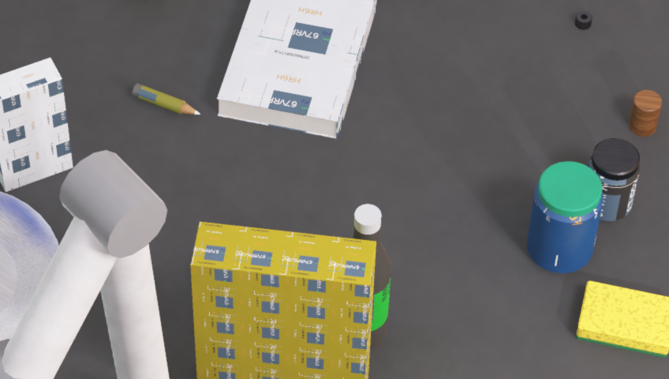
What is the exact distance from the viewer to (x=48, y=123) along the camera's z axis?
8.644 ft

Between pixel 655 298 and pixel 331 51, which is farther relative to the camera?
pixel 331 51

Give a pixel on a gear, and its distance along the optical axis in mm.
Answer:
[583,20], 2873 mm

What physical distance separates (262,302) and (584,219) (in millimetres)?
450

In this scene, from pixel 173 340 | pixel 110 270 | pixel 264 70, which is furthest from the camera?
pixel 264 70

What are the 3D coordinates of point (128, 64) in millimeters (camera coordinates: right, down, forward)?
(-272, -165, 2830)

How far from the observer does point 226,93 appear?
2756 mm

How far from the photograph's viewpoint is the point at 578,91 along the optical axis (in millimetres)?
2816

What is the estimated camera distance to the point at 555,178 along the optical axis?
256.2 centimetres

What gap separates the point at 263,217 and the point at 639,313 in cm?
48.2

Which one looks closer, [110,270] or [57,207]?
[110,270]

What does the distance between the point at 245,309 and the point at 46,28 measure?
697 mm

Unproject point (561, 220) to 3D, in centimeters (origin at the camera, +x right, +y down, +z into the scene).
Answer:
(27.0, 3.7, 254.8)

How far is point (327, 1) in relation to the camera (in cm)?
285.7

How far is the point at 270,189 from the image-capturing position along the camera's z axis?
8.881ft

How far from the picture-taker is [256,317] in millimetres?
2344

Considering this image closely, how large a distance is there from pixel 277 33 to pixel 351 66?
0.112m

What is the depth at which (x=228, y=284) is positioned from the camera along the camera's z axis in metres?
2.301
